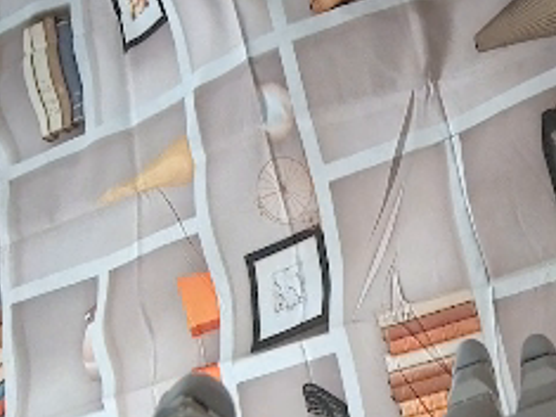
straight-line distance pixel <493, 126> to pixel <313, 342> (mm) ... 280
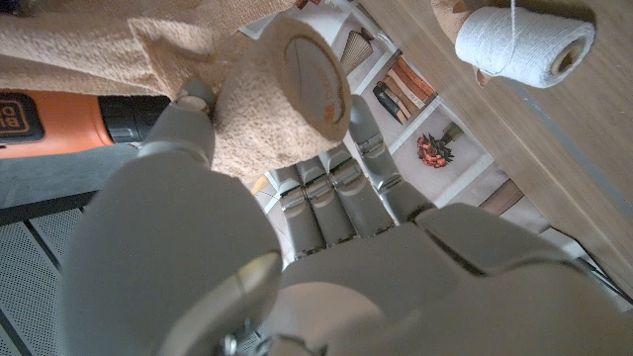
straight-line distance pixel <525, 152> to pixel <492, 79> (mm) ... 158
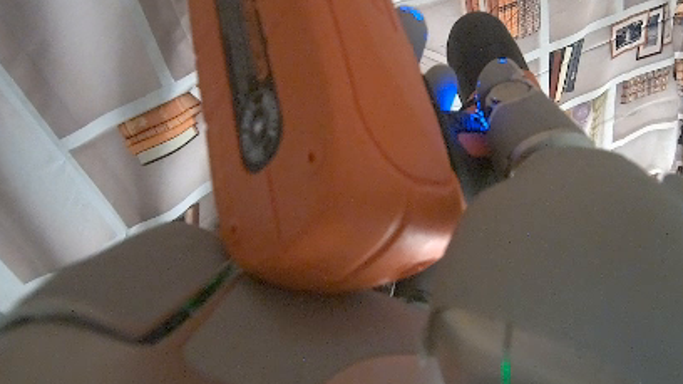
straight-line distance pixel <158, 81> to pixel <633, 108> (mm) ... 1048
